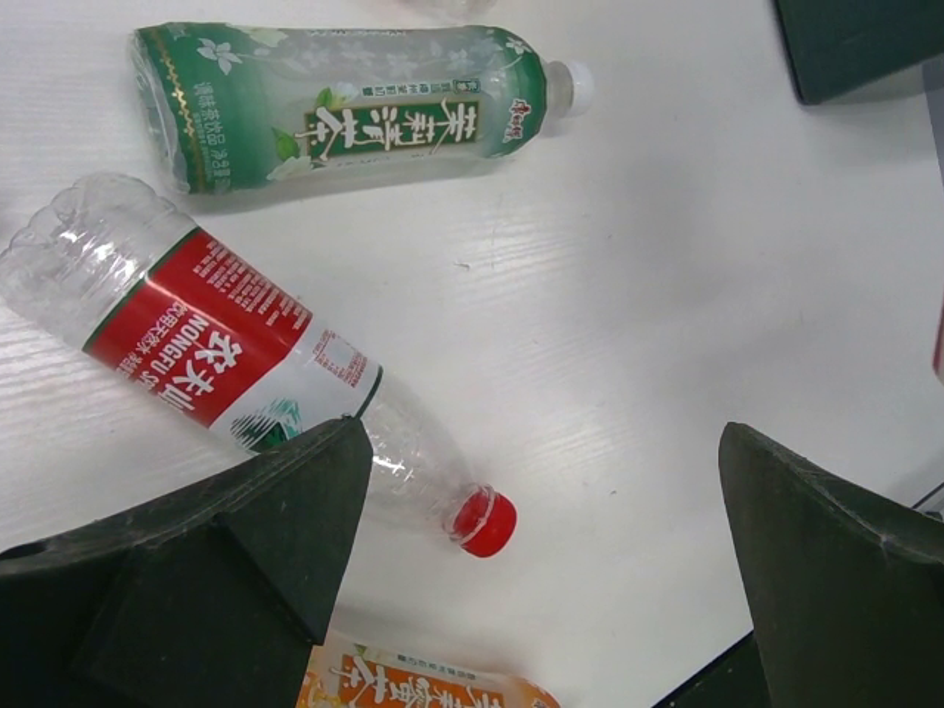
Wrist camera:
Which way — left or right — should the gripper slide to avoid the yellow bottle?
right

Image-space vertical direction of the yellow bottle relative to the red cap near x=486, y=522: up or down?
down

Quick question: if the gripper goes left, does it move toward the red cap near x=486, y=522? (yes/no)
yes

